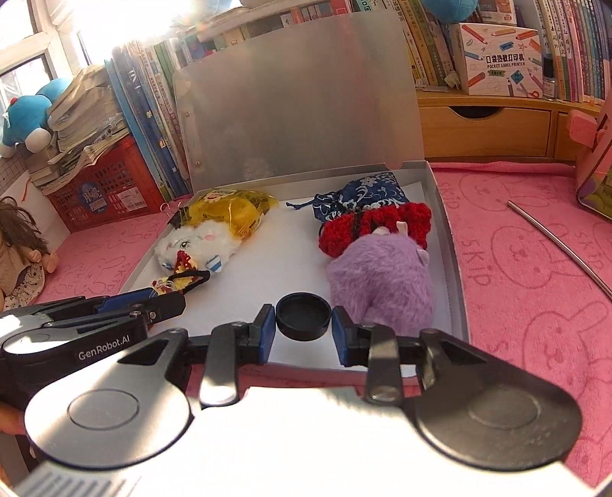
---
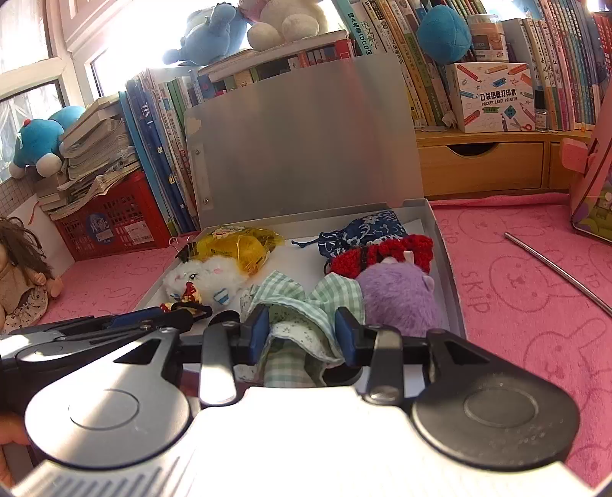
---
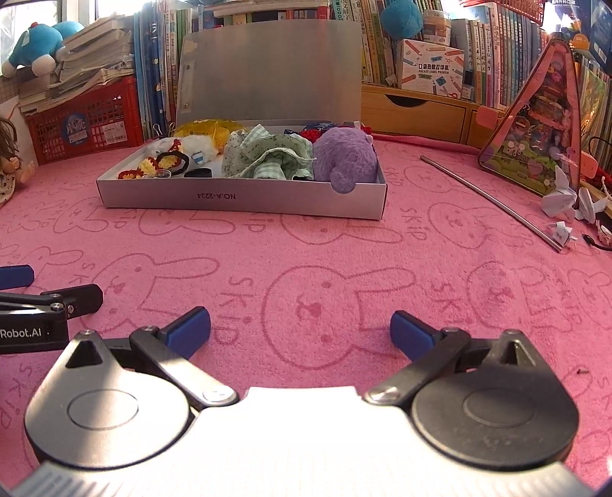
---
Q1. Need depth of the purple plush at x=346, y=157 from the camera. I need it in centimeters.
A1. Depth: 26.6 cm.

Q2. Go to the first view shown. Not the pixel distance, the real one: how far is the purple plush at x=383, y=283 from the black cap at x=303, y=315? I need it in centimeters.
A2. About 5.6 cm, straight-line.

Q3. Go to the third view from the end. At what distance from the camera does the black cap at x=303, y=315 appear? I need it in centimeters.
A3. I'd estimate 15.0 cm.

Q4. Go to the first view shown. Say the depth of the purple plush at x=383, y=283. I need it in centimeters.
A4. The purple plush at x=383, y=283 sits about 17.1 cm away.

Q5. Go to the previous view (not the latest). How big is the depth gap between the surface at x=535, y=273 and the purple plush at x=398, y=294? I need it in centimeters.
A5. The gap is 2.7 cm.

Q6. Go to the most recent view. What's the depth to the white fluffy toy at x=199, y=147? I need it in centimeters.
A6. That's 32.4 cm.

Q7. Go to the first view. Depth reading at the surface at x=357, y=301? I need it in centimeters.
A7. I'd say 18.4 cm.

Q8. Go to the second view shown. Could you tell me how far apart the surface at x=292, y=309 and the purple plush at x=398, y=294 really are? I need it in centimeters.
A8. About 8.1 cm.

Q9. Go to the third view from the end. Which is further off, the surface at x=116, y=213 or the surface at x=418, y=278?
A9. The surface at x=116, y=213 lies farther out.

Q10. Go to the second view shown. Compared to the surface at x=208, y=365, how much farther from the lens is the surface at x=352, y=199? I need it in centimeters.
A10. Looks like 28.2 cm.

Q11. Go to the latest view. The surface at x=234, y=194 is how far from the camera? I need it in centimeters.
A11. The surface at x=234, y=194 sits about 24.0 cm away.

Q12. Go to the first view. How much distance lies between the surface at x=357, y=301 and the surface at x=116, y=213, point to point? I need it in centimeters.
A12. ~51.6 cm

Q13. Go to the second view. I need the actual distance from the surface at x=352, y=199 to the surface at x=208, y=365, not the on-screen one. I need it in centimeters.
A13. Roughly 30.8 cm in a straight line.

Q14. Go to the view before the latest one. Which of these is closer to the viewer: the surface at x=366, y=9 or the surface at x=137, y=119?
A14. The surface at x=366, y=9 is nearer.

